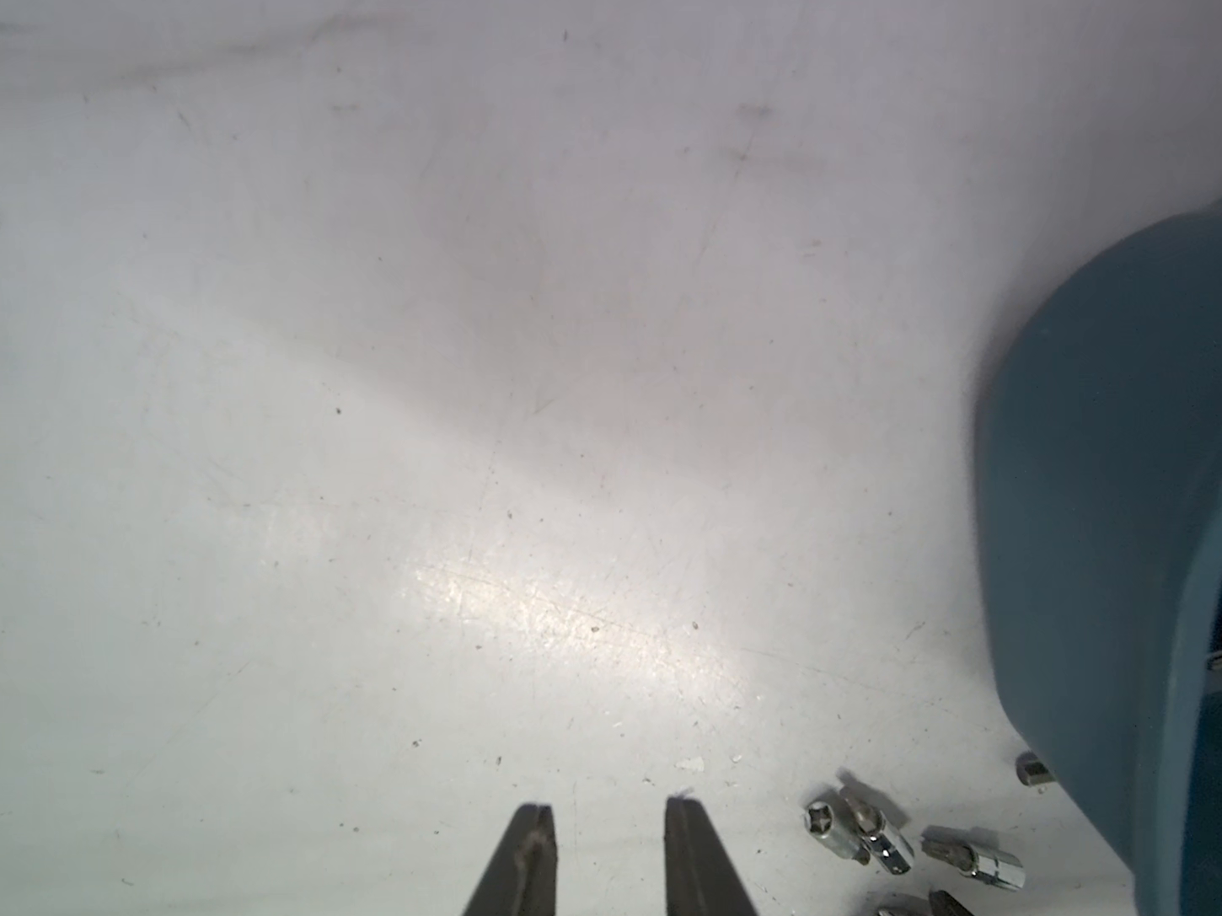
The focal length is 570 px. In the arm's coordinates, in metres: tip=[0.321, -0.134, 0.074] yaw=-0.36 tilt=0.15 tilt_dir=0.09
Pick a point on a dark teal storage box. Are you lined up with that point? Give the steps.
Dark teal storage box: pixel (1170, 376)
Spot straight below the gripper: (546, 607)
Gap right in the image: about 0.104 m
Gap up in the image: about 0.064 m
Image right, in the arm's axes = (cos(yaw), sin(yaw)) = (cos(-0.36), sin(-0.36)) = (0.936, -0.352)
Image up, in the arm's axes = (-sin(yaw), cos(yaw)) = (0.352, 0.936)
Move = gap right * image right + gap up * image up = 0.104 * (0.936, -0.352) + 0.064 * (0.352, 0.936) = (0.120, 0.023) m
Goal = tip + move = (0.321, -0.134) + (0.120, 0.023) = (0.441, -0.111) m
Distance to move = sqrt(0.120^2 + 0.023^2) = 0.122 m
Lined up (within 0.02 m)? 0.122 >= 0.02, so no
